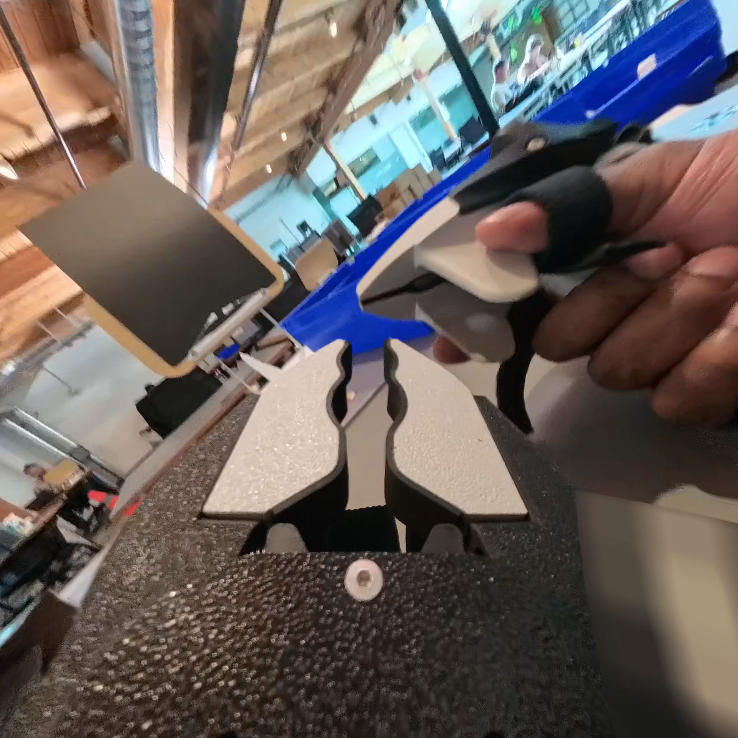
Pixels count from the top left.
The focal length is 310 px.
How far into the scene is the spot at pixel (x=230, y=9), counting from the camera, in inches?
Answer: 79.5 in
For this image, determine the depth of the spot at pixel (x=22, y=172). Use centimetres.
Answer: 318.5 cm
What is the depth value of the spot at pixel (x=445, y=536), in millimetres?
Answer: 58 mm
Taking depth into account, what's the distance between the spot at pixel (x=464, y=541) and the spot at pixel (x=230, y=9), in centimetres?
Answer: 321.5 cm
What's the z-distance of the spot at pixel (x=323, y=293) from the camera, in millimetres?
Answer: 605 mm
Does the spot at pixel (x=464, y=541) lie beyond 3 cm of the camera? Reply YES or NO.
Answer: YES
